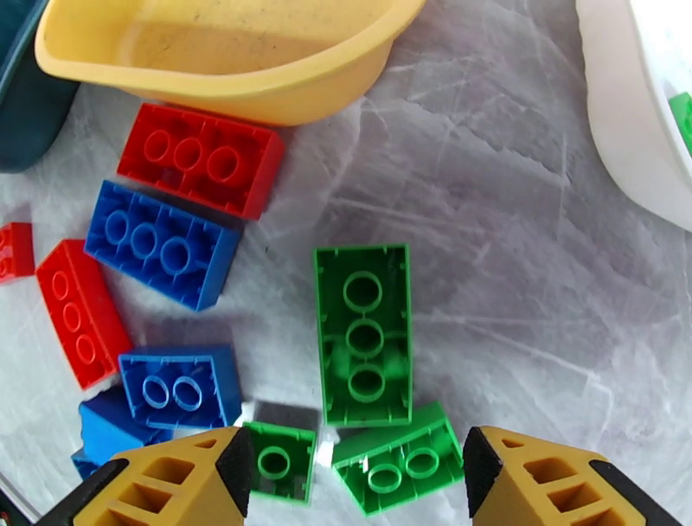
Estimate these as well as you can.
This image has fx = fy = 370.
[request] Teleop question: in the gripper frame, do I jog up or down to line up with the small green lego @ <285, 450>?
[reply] To aim directly at the small green lego @ <285, 450>, the end effector must shift, in its own frame, down.
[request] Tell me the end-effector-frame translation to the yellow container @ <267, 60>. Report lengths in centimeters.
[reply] Shift 4.0 centimeters left, 10.0 centimeters up and 10.4 centimeters forward.
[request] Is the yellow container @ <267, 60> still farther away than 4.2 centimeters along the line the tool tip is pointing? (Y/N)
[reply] Y
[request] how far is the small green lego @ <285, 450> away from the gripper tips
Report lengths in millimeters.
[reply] Around 58 millimeters, I'd say.
